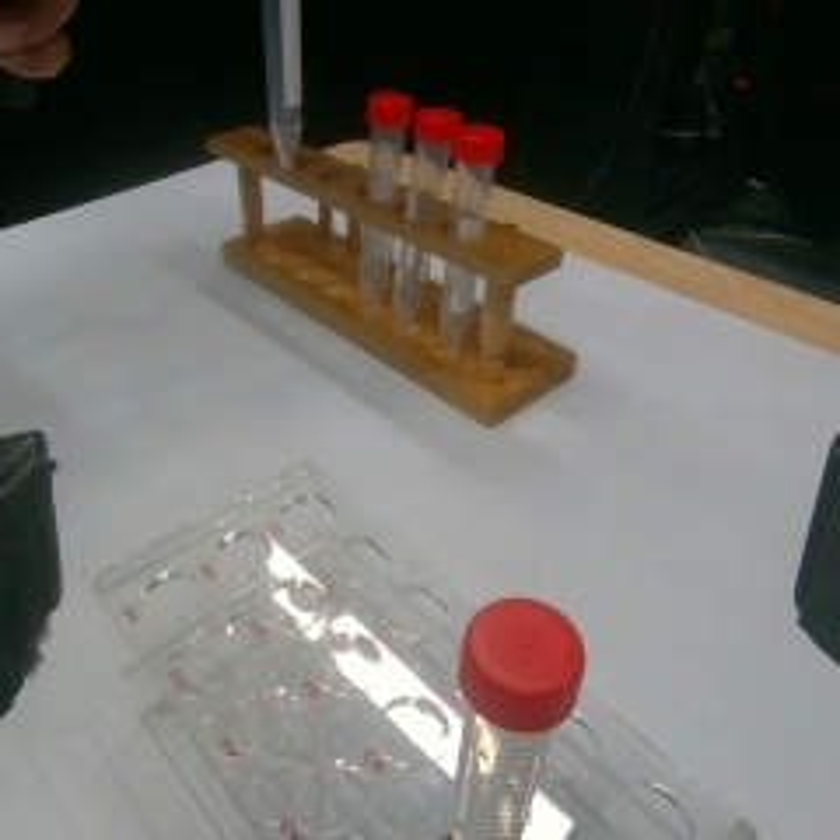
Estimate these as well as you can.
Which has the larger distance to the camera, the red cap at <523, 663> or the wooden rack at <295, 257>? The wooden rack.
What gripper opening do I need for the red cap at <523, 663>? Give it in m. Roughly 0.02 m.
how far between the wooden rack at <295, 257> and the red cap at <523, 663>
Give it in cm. Roughly 40 cm.
